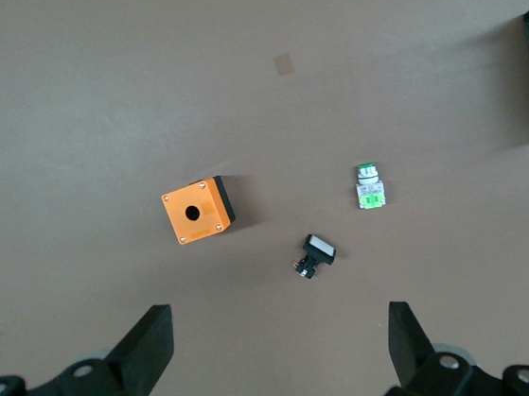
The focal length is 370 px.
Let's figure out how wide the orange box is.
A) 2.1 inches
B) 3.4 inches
B)

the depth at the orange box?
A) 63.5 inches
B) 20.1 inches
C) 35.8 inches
B)

